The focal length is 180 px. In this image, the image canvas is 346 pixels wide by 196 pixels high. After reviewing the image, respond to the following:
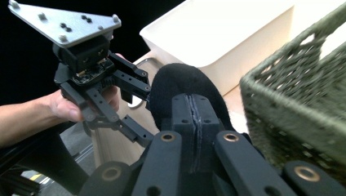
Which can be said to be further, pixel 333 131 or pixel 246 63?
pixel 246 63

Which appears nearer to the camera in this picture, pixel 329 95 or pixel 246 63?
pixel 329 95

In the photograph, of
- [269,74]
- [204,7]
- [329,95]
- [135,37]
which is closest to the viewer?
[269,74]

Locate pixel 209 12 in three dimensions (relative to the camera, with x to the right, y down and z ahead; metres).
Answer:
(0.095, -0.222, 0.459)

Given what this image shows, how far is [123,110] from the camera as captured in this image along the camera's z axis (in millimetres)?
376

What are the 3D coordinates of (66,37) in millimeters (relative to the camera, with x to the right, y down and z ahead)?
(-93, -52, 154)

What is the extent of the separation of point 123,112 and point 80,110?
0.630ft

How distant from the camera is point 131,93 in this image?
21.7cm

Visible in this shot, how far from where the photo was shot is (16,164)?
1.194 ft

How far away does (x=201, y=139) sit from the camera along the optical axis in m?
0.080

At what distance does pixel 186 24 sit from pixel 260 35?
275mm

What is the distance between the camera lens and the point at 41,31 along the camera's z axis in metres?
0.152

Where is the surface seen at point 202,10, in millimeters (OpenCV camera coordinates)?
(79, -236, 478)

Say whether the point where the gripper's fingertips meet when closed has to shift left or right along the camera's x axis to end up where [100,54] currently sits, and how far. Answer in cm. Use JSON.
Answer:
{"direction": "left", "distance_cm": 8.8}

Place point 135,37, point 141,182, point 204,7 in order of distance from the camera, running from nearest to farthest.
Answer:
point 141,182
point 204,7
point 135,37

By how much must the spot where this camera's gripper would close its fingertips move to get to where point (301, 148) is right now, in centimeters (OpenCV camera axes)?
(7.9, 2.9, 0.8)

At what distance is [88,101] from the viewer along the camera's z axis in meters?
0.190

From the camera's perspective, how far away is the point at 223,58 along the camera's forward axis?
0.243m

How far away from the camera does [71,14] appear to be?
0.554 ft

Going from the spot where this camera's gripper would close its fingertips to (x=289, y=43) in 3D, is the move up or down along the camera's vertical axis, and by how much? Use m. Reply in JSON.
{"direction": "up", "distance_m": 0.050}

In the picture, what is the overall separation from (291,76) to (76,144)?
1613 millimetres

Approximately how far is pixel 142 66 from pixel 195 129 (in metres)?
0.421

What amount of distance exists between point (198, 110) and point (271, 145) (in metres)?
0.102

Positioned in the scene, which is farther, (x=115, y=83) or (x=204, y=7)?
(x=204, y=7)

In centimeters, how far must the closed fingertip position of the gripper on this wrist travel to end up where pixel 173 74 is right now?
3.0

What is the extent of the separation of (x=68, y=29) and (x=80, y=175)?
45.6 centimetres

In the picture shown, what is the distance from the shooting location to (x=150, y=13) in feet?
3.870
